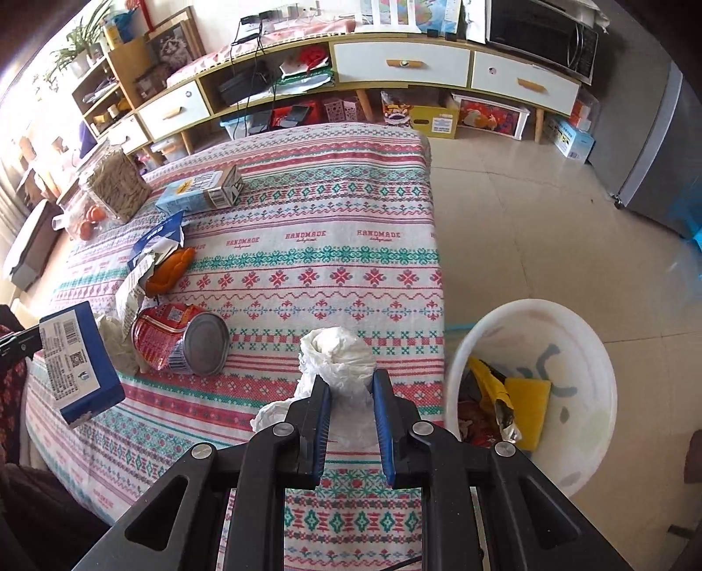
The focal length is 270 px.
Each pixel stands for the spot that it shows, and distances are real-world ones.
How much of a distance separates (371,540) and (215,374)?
0.179m

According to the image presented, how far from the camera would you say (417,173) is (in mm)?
293

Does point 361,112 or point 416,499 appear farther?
point 361,112

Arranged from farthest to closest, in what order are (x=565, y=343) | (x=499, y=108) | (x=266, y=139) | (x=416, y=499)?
1. (x=499, y=108)
2. (x=266, y=139)
3. (x=565, y=343)
4. (x=416, y=499)

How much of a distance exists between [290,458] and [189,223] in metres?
0.336

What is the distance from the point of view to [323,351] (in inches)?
4.80

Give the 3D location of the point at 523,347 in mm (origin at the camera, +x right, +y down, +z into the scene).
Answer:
(202, 45, 272)

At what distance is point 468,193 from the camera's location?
701 millimetres

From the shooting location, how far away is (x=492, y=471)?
6.1cm

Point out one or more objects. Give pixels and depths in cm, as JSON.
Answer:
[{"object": "white bin", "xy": [571, 334], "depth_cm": 20.8}, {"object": "red can", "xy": [176, 341], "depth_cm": 18.3}, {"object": "orange peel", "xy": [169, 272], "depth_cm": 24.1}, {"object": "crumpled white tissue", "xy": [340, 356], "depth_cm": 12.0}]

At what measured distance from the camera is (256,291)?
0.233 metres

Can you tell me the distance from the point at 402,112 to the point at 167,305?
3.173 ft

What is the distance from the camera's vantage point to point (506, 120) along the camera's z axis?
788 mm

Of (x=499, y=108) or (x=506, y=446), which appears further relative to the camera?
(x=499, y=108)

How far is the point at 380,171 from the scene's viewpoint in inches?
11.70

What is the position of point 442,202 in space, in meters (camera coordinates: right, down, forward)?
(0.253, -0.299, 0.689)

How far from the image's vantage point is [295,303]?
22.3 centimetres

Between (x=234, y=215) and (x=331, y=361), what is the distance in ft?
0.827
